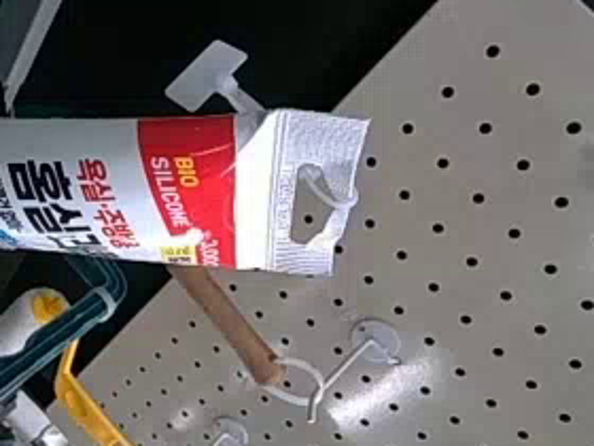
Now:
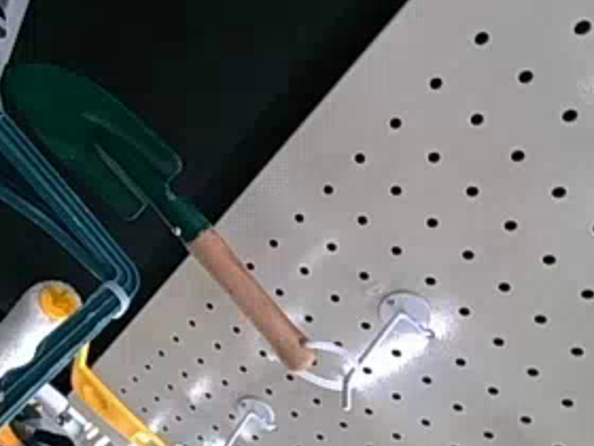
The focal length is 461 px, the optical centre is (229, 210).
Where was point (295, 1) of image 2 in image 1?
[287, 47]
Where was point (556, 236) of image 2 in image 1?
[512, 274]
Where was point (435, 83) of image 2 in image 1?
[407, 129]
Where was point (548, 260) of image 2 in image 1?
[505, 295]
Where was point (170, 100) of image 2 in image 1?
hidden
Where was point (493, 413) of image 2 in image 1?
[454, 442]
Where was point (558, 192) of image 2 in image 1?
[514, 233]
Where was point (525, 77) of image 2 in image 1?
[484, 129]
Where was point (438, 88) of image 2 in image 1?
[409, 133]
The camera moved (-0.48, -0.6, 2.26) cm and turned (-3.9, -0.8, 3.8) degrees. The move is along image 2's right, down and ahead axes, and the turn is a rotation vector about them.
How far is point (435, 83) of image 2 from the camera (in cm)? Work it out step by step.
Match in image 1: (407, 129)
Lens distortion: small
With the camera's turn undone = (407, 129) rotated by (3.9, 0.8, -3.8) degrees = (410, 84)
Disparity in x = 410 - 435 = -25 px
Pixels from centre = 410 - 229 = 181 px
Depth = (focal length * move right - pixels from centre * move ahead) / disparity = (461 * (-0.48) - 181 * 2.26) / (-25) = (-221.28 - 409.06) / (-25) = -630.34 / (-25) = 25.2 cm
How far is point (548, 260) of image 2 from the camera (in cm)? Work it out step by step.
Match in image 1: (505, 295)
Lens distortion: small
With the camera's turn undone = (505, 295) rotated by (3.9, 0.8, -3.8) degrees = (515, 245)
Disparity in x = 515 - 548 = -33 px
Pixels from centre = 515 - 229 = 286 px
Depth = (focal length * move right - pixels from centre * move ahead) / disparity = (461 * (-0.48) - 286 * 2.26) / (-33) = (-221.28 - 646.36) / (-33) = -867.64 / (-33) = 26.3 cm
